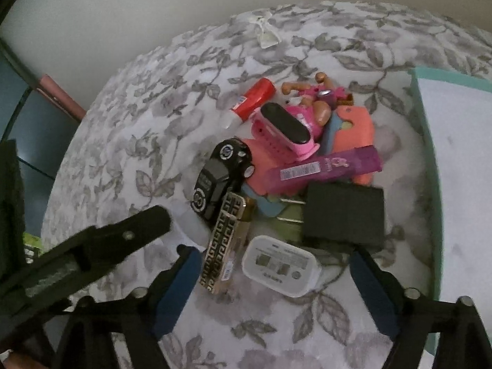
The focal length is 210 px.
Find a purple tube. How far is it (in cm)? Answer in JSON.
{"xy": [325, 167], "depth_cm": 13.7}
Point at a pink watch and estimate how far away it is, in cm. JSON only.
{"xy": [287, 129], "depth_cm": 14.2}
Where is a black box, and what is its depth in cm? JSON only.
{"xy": [344, 216], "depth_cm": 12.1}
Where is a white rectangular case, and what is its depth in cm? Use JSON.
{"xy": [282, 267], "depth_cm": 11.3}
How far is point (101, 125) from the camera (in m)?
0.384
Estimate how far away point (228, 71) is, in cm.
26.7
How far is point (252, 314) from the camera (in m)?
0.145
